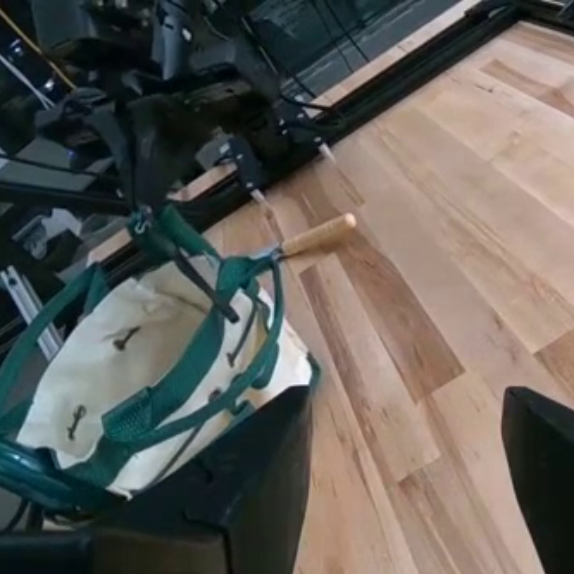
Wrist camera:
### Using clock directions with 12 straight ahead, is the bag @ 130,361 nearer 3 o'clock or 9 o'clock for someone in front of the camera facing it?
3 o'clock.

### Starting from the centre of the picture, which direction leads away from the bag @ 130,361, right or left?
Right.

